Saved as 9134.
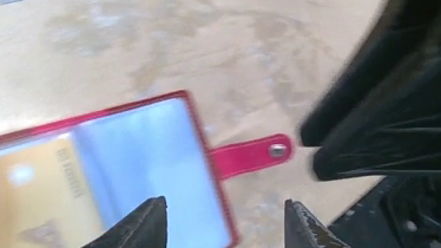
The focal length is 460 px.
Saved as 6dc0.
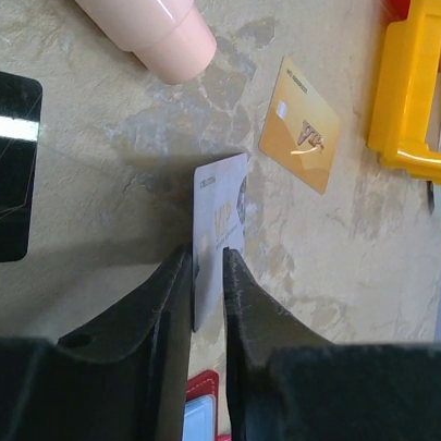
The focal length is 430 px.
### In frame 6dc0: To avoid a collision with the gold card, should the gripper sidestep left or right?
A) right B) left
B) left

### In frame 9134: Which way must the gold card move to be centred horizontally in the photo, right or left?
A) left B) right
B) right

